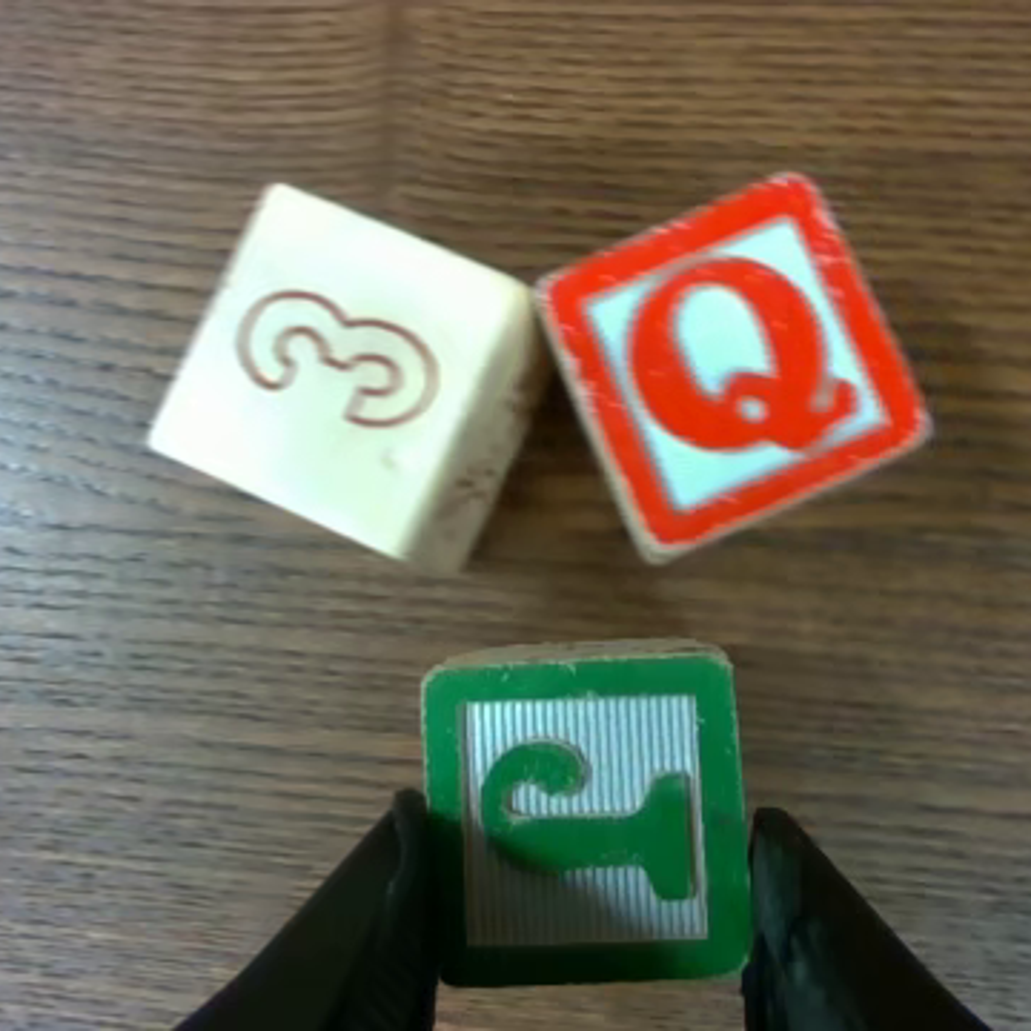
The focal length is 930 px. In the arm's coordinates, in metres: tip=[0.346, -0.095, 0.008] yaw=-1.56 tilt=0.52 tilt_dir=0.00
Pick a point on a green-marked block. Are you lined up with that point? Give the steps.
Green-marked block: pixel (582, 731)
Spot straight below the gripper: (593, 854)
Gap right in the picture ~ -0.001 m
Gap up in the picture ~ 0.013 m
Picture right, in the arm's axes = (cos(yaw), sin(yaw)) = (cos(-1.56), sin(-1.56)) = (0.011, -1.000)
Picture up, in the arm's axes = (-sin(yaw), cos(yaw)) = (1.000, 0.011)
Move = gap right * picture right + gap up * picture up = -0.001 * (0.011, -1.000) + 0.013 * (1.000, 0.011) = (0.013, 0.001) m
Target = tip + move = (0.346, -0.095) + (0.013, 0.001) = (0.359, -0.094) m
Length of the move = sqrt(0.013**2 + 0.001**2) = 0.013 m
Lined up (within 0.02 m)? 0.013 < 0.02, so yes
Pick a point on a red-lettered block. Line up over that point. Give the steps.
Red-lettered block: pixel (748, 399)
Spot straight below the gripper: (593, 854)
Gap right in the picture ~ 0.014 m
Gap up in the picture ~ 0.045 m
Picture right, in the arm's axes = (cos(yaw), sin(yaw)) = (cos(-1.56), sin(-1.56)) = (0.011, -1.000)
Picture up, in the arm's axes = (-sin(yaw), cos(yaw)) = (1.000, 0.011)
Move = gap right * picture right + gap up * picture up = 0.014 * (0.011, -1.000) + 0.045 * (1.000, 0.011) = (0.045, -0.014) m
Target = tip + move = (0.346, -0.095) + (0.045, -0.014) = (0.391, -0.109) m
Length of the move = sqrt(0.045**2 + (-0.014)**2) = 0.047 m
Lined up to begin with (within 0.02 m)? 0.047 >= 0.02, so no
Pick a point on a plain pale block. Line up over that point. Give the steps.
Plain pale block: pixel (359, 382)
Spot straight below the gripper: (593, 854)
Gap right in the picture ~ -0.024 m
Gap up in the picture ~ 0.046 m
Picture right, in the arm's axes = (cos(yaw), sin(yaw)) = (cos(-1.56), sin(-1.56)) = (0.011, -1.000)
Picture up, in the arm's axes = (-sin(yaw), cos(yaw)) = (1.000, 0.011)
Move = gap right * picture right + gap up * picture up = -0.024 * (0.011, -1.000) + 0.046 * (1.000, 0.011) = (0.046, 0.025) m
Target = tip + move = (0.346, -0.095) + (0.046, 0.025) = (0.392, -0.070) m
Length of the move = sqrt(0.046**2 + 0.025**2) = 0.052 m
Lined up to begin with (within 0.02 m)? 0.052 >= 0.02, so no
